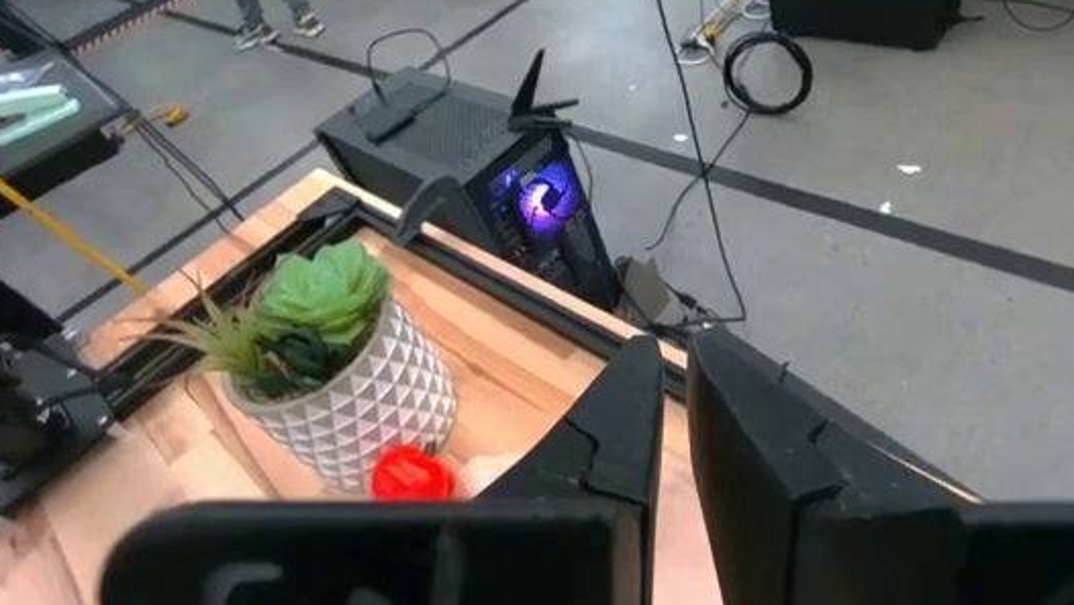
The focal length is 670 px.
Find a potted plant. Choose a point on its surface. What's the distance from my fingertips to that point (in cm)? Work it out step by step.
Where the fingertips would meet: at (680, 362), depth: about 10.9 cm
Potted plant: at (321, 352), depth: about 44.5 cm
Ahead = object depth - fingertip depth = 44.5 - 10.9 = 33.6 cm
Right of the fingertips: about -20.7 cm
Down from the fingertips: about 5.1 cm
Distance = sqrt(ahead^2 + right^2 + down^2) = sqrt(33.6^2 + (-20.7)^2 + 5.1^2) = 39.8 cm
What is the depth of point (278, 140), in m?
3.00
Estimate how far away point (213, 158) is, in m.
3.04
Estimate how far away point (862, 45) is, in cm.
237.3
